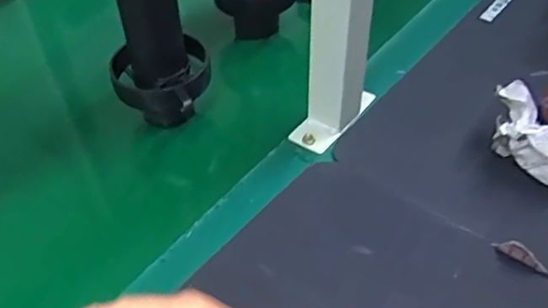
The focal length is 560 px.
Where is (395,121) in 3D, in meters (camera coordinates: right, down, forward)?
(0.115, -0.031, 0.550)

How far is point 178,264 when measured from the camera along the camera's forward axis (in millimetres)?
446

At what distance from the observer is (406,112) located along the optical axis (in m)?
0.56

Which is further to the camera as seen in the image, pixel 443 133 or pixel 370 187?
pixel 443 133

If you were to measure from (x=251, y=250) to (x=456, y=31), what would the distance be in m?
0.35

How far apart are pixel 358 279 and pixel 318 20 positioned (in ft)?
0.69

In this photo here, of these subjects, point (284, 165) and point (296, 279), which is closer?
point (296, 279)

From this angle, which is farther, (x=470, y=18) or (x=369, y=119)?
(x=470, y=18)

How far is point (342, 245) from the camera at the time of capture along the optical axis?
456mm

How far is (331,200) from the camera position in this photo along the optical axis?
0.48 m

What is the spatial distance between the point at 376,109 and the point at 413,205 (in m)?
0.11

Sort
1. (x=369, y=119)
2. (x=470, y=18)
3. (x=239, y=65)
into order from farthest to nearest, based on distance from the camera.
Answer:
(x=239, y=65) > (x=470, y=18) > (x=369, y=119)

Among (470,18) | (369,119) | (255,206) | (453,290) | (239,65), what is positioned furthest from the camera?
(239,65)

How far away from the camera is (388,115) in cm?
55.0

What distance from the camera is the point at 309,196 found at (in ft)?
1.60

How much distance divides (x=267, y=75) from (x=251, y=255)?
0.34m

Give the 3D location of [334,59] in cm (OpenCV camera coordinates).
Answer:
(5.1, -8.1, 49.2)

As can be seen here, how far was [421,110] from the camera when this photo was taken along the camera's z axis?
564 mm

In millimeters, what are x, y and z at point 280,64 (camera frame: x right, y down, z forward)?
(7, -115, 728)

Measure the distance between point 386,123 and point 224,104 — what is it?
0.24 meters

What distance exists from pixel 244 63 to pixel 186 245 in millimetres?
337

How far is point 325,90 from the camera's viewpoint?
52.5cm

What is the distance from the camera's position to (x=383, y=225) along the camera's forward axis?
46.9cm
